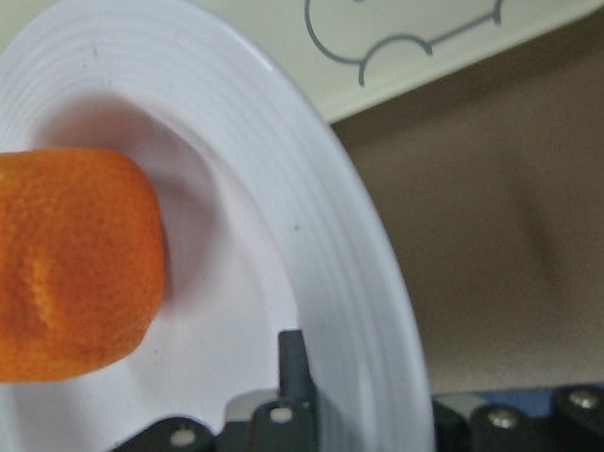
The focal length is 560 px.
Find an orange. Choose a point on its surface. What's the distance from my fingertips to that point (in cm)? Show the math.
Where the fingertips would meet: pixel (315, 366), depth: about 16.0 cm
Orange: pixel (41, 247), depth: about 15.6 cm
Forward = object depth - fingertip depth = 15.6 - 16.0 = -0.4 cm
Right of the fingertips: about -7.6 cm
Down from the fingertips: about -3.4 cm
Straight-line distance = sqrt(forward^2 + right^2 + down^2) = sqrt((-0.4)^2 + (-7.6)^2 + (-3.4)^2) = 8.3 cm
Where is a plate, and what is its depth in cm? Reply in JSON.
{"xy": [130, 69], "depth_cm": 15.8}
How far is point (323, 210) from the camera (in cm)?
12.5
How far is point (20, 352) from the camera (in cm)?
15.1
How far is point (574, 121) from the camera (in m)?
0.192
